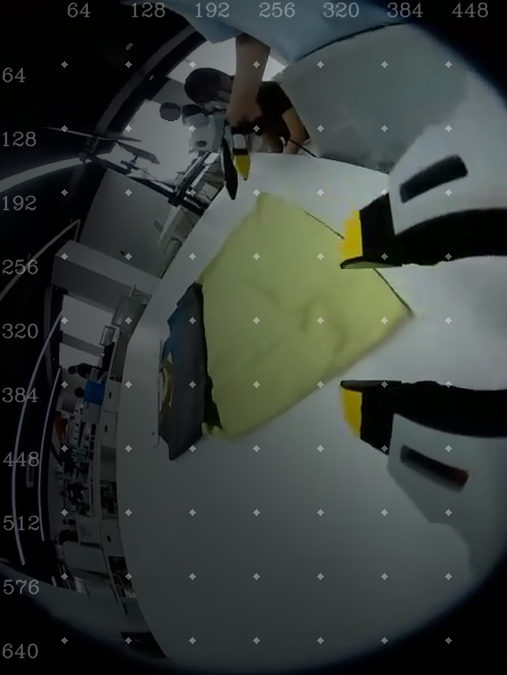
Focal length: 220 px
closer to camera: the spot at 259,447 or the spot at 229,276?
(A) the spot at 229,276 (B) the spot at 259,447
(B)
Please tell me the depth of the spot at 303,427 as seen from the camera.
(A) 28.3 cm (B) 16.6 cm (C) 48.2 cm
(B)
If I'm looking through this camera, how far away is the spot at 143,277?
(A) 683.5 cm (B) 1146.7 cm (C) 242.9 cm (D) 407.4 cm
(D)
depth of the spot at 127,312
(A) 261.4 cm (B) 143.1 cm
(A)
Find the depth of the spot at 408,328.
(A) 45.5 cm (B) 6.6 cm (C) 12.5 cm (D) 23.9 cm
(C)
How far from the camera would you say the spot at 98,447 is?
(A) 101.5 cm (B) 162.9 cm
(B)
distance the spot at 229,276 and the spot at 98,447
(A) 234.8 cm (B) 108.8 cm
(A)
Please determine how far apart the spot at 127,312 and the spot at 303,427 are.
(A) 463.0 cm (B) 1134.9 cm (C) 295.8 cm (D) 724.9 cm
(C)
